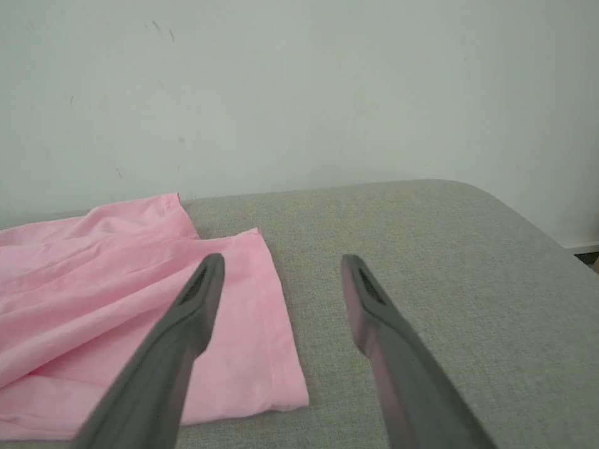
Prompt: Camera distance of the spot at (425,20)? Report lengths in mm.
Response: about 532 mm

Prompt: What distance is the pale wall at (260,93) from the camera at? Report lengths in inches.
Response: about 21 in

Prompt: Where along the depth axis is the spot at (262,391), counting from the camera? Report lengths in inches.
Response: about 7 in

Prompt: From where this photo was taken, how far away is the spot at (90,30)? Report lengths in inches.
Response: about 18 in

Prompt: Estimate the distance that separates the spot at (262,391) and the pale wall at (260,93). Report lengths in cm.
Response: about 49 cm

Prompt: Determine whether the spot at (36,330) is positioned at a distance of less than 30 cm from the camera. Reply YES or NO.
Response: YES

